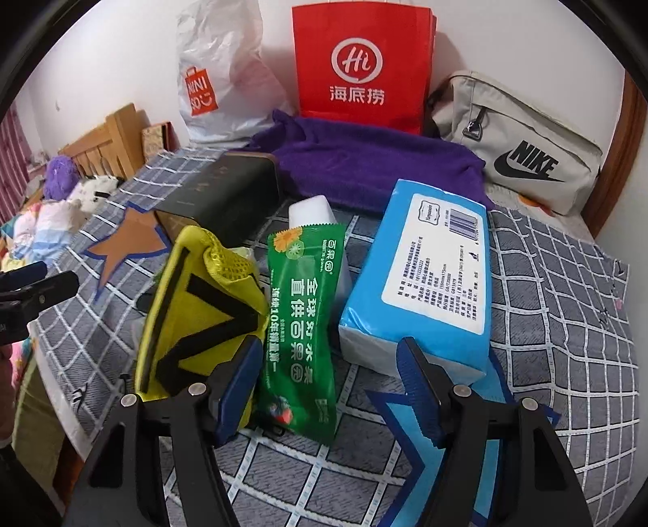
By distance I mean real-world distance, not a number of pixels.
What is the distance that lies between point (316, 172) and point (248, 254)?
0.19 metres

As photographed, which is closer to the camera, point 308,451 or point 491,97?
point 308,451

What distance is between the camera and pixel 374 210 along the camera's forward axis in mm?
248

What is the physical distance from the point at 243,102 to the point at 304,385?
1.469ft

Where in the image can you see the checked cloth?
(567, 292)

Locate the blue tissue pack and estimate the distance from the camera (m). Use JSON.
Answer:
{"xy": [425, 280], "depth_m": 0.139}

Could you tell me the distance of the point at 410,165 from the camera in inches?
13.33

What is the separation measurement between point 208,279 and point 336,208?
183 mm

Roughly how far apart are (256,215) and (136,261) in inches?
6.23

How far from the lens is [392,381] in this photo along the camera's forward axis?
0.16 m

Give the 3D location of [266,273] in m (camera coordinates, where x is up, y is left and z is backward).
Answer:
(0.002, 0.056, -0.215)

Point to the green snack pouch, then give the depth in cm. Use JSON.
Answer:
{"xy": [302, 324], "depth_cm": 13.0}

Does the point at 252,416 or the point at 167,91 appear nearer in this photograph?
the point at 252,416

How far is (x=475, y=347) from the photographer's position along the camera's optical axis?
0.11 meters

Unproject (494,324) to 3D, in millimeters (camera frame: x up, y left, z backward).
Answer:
(-42, -144, -180)

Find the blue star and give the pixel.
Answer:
(409, 414)

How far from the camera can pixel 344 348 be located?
0.15 meters

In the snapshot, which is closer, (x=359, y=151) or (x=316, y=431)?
(x=316, y=431)

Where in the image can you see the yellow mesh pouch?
[195, 308]

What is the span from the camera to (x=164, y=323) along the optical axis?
10.0cm

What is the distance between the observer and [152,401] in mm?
61

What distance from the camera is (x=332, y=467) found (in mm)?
120
